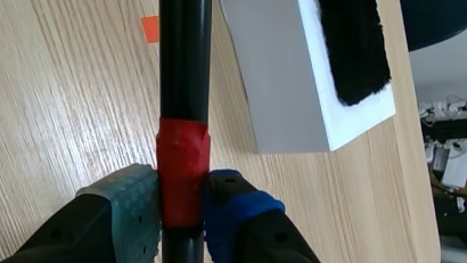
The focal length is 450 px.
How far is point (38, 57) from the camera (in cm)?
27.7
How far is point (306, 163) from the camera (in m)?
0.458
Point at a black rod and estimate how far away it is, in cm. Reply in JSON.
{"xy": [185, 16], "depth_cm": 10.6}
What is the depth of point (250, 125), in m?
0.402
